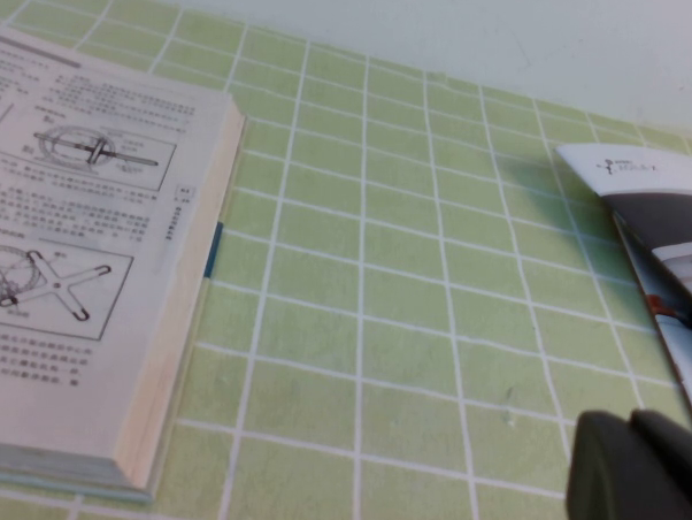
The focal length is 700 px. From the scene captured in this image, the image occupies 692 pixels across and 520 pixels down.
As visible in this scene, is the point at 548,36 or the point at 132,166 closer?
the point at 132,166

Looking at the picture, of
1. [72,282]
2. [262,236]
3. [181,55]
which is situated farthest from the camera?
[181,55]

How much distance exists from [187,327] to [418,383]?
107 millimetres

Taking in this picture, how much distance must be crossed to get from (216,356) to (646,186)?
0.291 m

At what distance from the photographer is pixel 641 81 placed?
550 millimetres

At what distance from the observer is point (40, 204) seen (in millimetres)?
326

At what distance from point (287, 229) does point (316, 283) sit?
4.0cm

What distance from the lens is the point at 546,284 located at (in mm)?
395

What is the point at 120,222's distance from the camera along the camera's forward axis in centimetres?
33.4

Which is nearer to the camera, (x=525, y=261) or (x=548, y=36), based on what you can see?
(x=525, y=261)

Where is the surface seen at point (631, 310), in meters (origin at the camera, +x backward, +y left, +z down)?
(-0.398, -0.162, 0.028)

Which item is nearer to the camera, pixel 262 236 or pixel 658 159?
pixel 262 236

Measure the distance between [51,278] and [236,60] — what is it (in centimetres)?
23.5

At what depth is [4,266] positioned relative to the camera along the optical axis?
29.3 centimetres

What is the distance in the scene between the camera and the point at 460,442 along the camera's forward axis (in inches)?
11.85

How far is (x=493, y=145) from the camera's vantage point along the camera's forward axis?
492mm

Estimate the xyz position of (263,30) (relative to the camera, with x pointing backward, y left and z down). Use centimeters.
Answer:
(-51.5, 6.0, -16.7)

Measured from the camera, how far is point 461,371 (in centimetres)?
33.1

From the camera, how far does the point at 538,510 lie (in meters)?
0.287

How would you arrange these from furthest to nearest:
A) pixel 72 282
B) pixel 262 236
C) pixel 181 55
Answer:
pixel 181 55
pixel 262 236
pixel 72 282

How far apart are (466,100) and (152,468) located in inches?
14.66

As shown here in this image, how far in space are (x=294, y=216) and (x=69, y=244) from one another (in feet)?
0.382

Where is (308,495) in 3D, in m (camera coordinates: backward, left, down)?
(-0.264, 0.014, 0.090)
